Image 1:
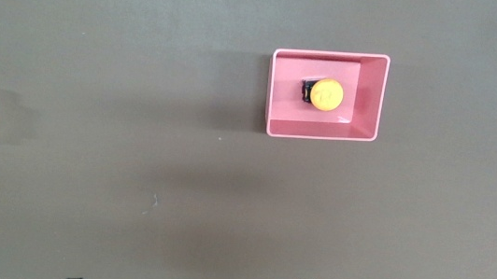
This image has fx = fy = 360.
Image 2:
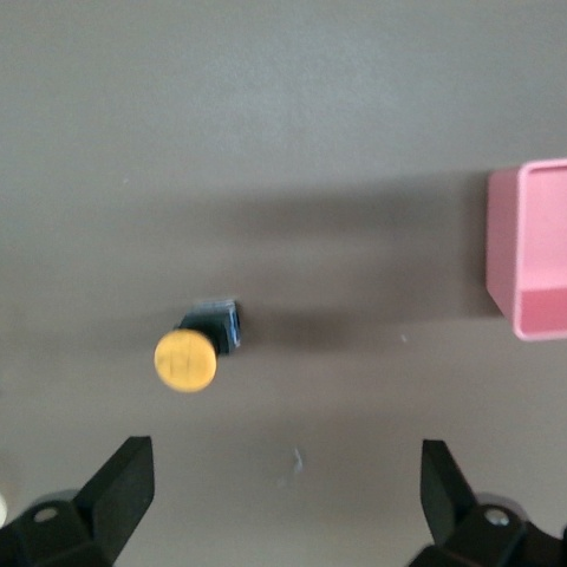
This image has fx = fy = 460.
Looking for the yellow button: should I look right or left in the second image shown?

left

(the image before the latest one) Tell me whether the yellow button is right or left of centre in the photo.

right

